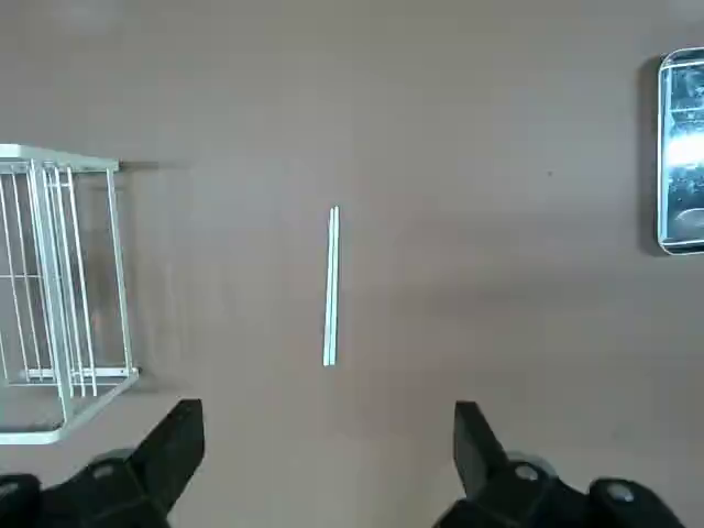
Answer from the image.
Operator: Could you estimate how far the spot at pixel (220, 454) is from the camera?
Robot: Somewhere near 64.6 cm.
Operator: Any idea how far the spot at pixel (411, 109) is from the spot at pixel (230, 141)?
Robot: roughly 25.0 cm
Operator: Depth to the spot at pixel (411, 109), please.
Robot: 57.1 cm.
